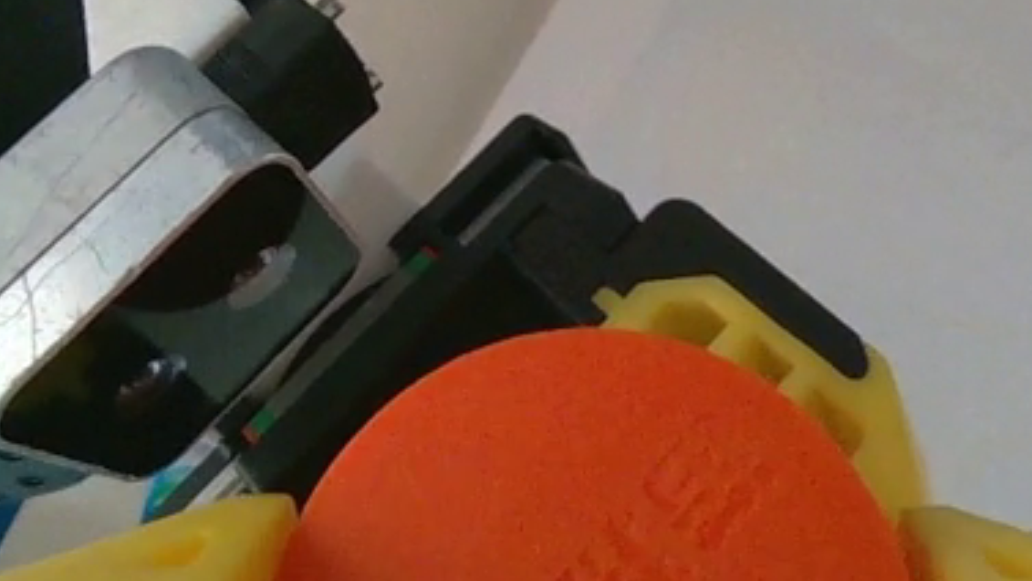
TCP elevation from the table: 259 mm.
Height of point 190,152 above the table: 293 mm.
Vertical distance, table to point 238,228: 285 mm.
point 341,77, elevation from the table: 276 mm.
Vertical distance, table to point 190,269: 288 mm.
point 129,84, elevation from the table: 300 mm.
